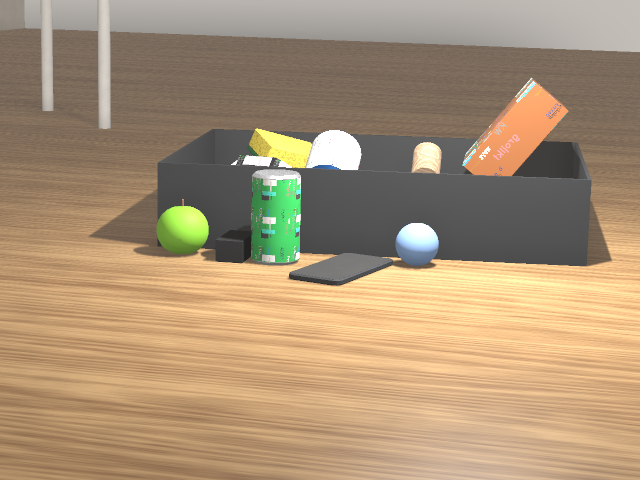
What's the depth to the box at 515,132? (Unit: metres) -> Around 2.14 m.
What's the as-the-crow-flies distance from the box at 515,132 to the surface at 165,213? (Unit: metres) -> Around 0.52 m.
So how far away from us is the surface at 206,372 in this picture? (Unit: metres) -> Around 1.49 m.
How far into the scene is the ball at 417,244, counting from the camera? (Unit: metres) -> Around 1.97 m.
